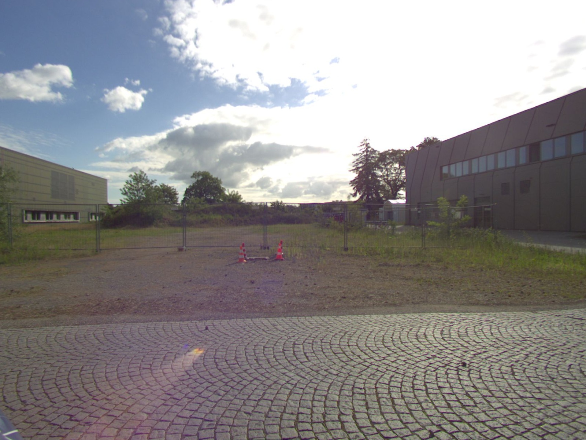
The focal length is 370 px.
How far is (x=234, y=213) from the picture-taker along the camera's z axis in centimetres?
6963

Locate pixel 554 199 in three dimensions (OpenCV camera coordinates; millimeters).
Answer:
(20118, -1535, 29546)

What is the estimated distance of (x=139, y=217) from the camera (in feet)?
167

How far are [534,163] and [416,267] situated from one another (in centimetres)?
2667

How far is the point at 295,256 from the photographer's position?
13.1m

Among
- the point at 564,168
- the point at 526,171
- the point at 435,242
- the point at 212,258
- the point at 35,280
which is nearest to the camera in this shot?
the point at 35,280

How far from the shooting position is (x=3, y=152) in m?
44.1

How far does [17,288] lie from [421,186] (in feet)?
157

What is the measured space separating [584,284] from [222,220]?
57374 millimetres

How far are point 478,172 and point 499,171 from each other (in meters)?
3.05

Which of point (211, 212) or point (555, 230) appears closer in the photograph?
point (555, 230)

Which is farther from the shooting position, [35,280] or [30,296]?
[35,280]

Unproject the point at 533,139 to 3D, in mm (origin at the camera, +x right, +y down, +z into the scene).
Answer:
(19731, -6456, 31378)

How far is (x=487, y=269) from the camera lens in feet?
34.0

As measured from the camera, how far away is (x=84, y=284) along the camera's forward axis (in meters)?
7.96

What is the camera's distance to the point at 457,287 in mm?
8025

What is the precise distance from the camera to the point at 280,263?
11.2 m

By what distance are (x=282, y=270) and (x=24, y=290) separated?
238 inches

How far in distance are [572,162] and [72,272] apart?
32.7m

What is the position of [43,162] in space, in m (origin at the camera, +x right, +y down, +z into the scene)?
(-38.31, -8.50, 53.67)

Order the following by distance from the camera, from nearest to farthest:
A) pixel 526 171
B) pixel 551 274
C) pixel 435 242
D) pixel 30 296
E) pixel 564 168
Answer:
pixel 30 296 → pixel 551 274 → pixel 435 242 → pixel 564 168 → pixel 526 171

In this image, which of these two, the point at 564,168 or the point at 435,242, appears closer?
the point at 435,242

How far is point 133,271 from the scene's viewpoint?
388 inches
